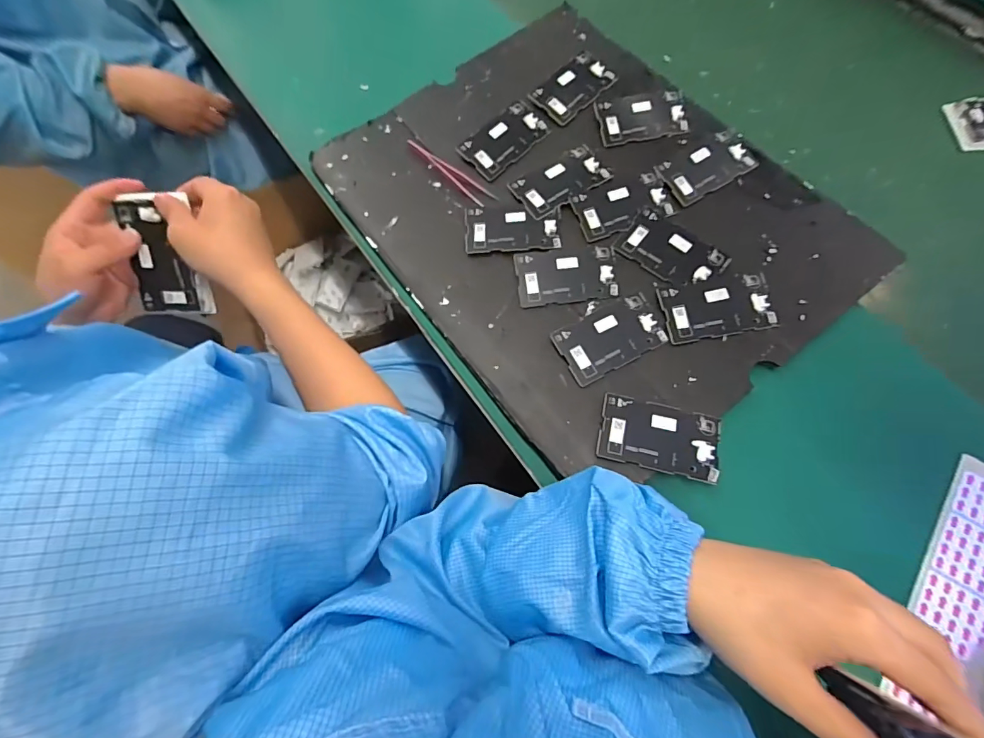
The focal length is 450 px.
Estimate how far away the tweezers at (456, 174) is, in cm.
49.9
